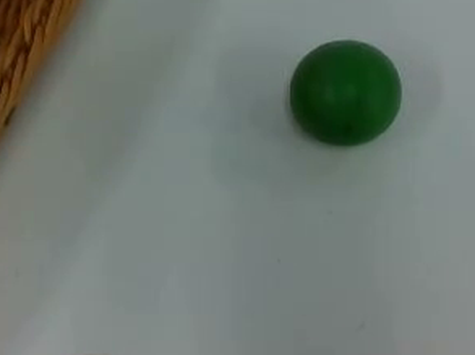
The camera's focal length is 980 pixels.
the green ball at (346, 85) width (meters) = 0.043
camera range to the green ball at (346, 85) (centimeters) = 38.3
